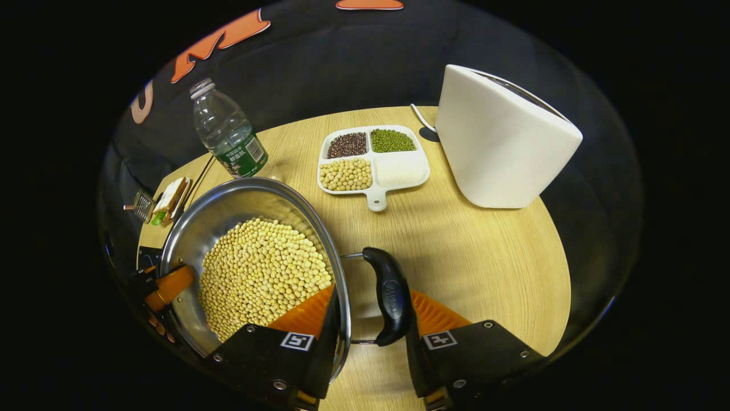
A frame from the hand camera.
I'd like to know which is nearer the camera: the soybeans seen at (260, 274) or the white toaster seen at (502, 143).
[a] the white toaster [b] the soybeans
a
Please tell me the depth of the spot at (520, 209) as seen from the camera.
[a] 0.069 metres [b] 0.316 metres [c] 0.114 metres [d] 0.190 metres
d
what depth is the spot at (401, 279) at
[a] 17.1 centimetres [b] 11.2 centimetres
b
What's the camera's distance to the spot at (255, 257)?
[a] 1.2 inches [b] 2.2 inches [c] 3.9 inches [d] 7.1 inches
d
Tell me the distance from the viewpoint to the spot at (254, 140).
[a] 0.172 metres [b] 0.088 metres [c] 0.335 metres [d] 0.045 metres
a
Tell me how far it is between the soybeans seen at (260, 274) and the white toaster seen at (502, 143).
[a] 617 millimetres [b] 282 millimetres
b
